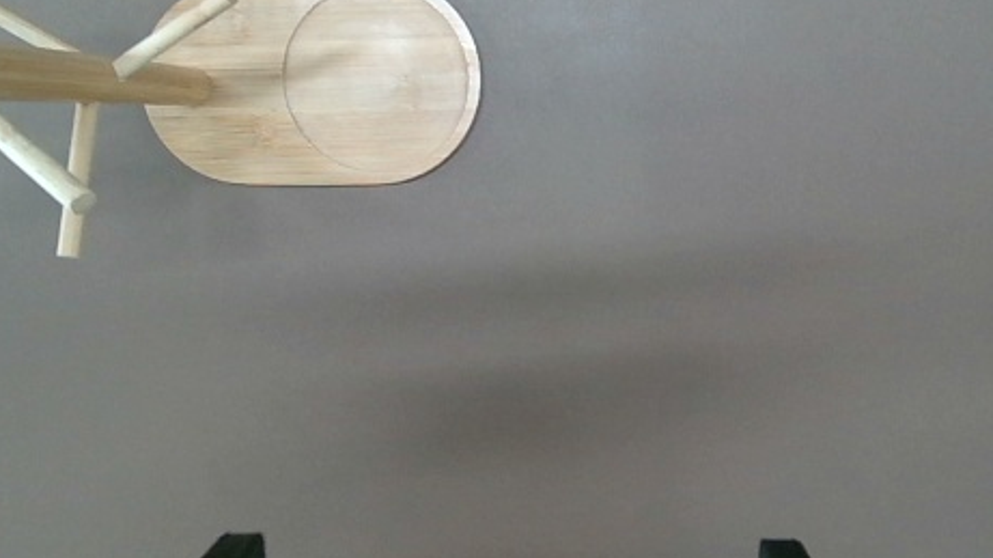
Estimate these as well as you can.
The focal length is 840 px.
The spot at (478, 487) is 0cm above the tabletop.
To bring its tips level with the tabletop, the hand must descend 40cm.
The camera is 56cm above the tabletop.
